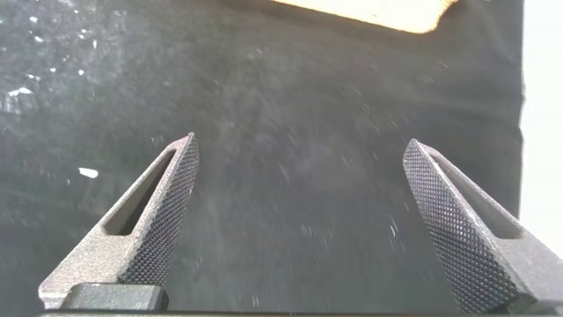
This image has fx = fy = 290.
<question>I'm trying to tell which is farther from the camera, pixel x=472, y=210 or pixel x=201, y=92.</question>
<answer>pixel x=201, y=92</answer>
<question>What's the camera's distance to pixel x=69, y=121?</question>
<answer>33.7 cm</answer>
<question>Does the camera see pixel x=275, y=40 from a shorter distance than pixel x=486, y=291? True or false?</question>
<answer>false</answer>
<question>how far apart pixel x=486, y=291 and pixel x=76, y=167</question>
<answer>38.3 cm</answer>
